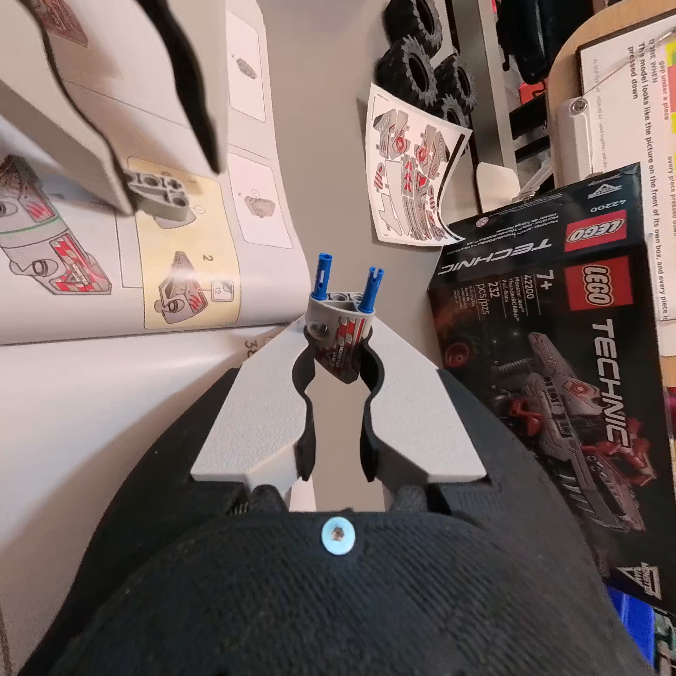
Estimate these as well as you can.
Which one is closer to the lens, pixel (x=17, y=269) or pixel (x=56, y=642), in this image? -> Pixel (x=56, y=642).
Under 200 millimetres from the camera, pixel (x=485, y=28)? -> No.
Let me know the depth of pixel (x=32, y=607). Write numbers in words. -> Ninety-six millimetres.
Work out whether pixel (x=675, y=550) or pixel (x=153, y=179) is the more distant one. -> Pixel (x=675, y=550).
Based on this photo, what's the distance between pixel (x=56, y=642) and pixel (x=153, y=179)? Write numbers in words. -> One hundred thirty-seven millimetres.
